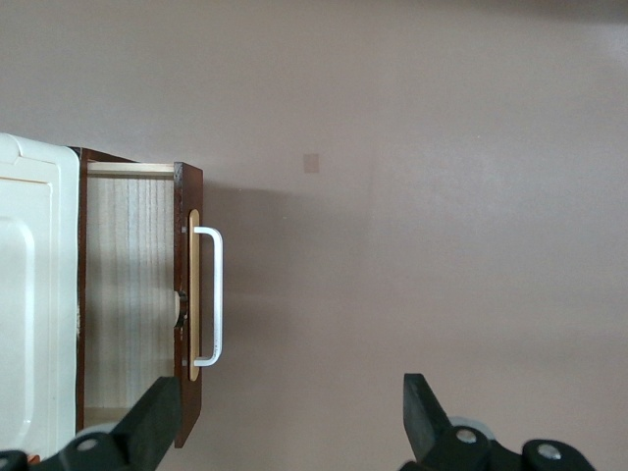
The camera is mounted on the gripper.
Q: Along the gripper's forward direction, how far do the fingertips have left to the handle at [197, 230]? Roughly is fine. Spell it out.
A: twenty-nine centimetres
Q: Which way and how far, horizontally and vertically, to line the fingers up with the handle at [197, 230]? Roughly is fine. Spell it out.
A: left by thirteen centimetres, up by two centimetres
